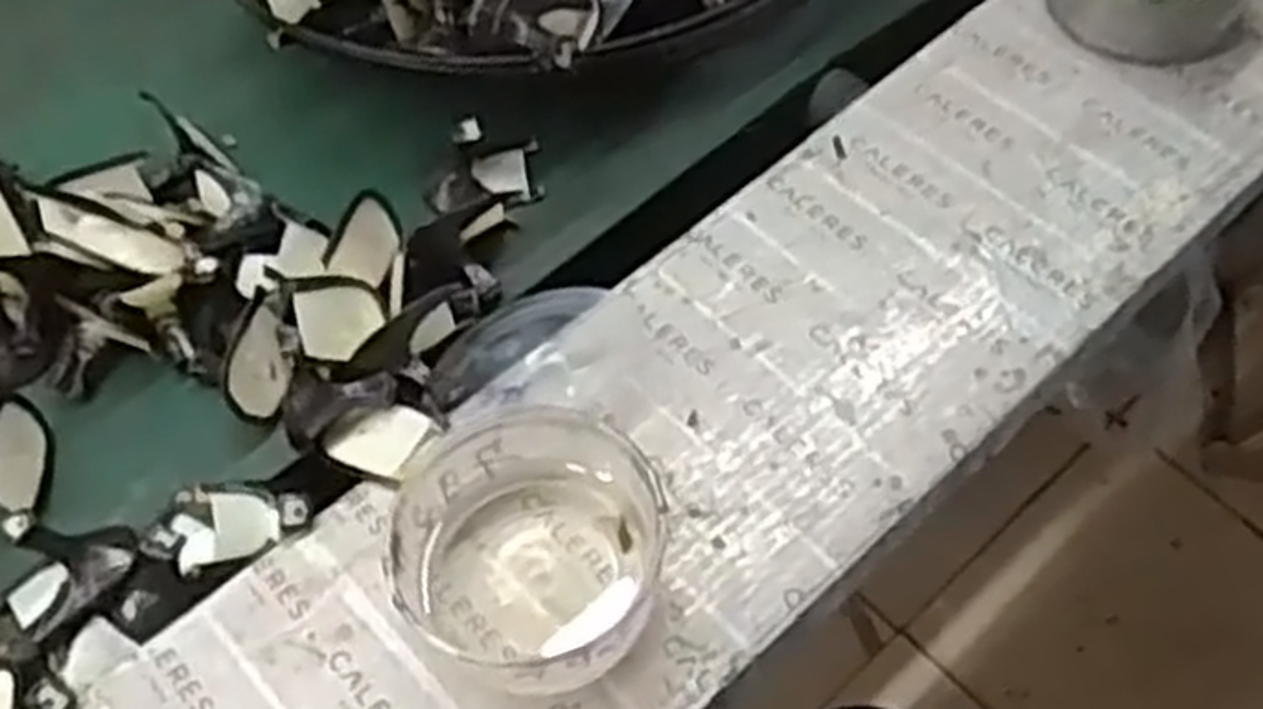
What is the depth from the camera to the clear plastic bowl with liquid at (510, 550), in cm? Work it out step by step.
Edge pixels: (528, 405), (528, 696)
Actual size across the view ≈ 12.8 cm
Size in the image = 696 − 405 = 291 px
Focal length ≈ 1270 px
Distance from the camera = focal length × actual size / size in the image = 1270 × 12.8 / 291 = 55.9 cm
